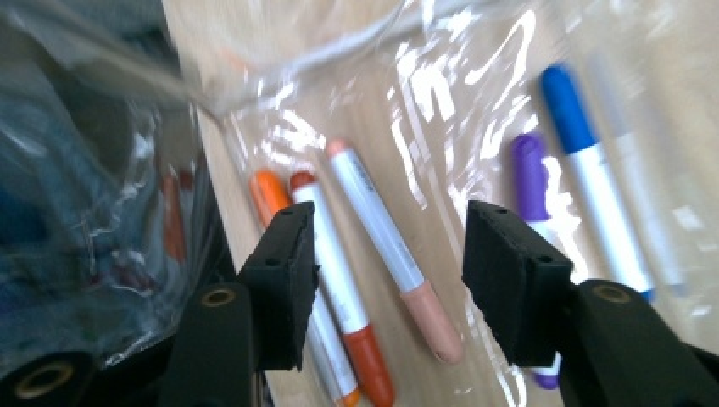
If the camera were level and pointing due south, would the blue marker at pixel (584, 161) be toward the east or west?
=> west
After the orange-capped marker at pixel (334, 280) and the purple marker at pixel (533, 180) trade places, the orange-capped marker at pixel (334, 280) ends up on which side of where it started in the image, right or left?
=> right
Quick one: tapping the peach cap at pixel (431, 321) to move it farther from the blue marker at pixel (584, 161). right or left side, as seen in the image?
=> right
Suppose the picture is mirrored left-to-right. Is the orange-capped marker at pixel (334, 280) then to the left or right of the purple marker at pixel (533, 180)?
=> right
